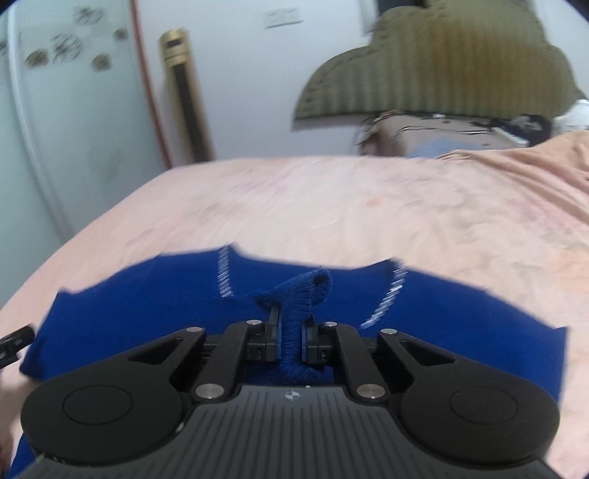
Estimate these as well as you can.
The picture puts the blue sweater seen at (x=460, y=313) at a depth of 19.0 cm.
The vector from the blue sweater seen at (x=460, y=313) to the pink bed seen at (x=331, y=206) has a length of 23.5 cm.
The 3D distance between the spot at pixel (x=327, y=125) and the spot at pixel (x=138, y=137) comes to 93.9 cm.
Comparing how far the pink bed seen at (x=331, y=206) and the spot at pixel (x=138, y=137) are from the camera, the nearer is the pink bed seen at (x=331, y=206).
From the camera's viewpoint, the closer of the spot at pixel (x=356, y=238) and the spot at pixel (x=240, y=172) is the spot at pixel (x=356, y=238).
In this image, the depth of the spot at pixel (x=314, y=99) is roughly 113.5 cm.
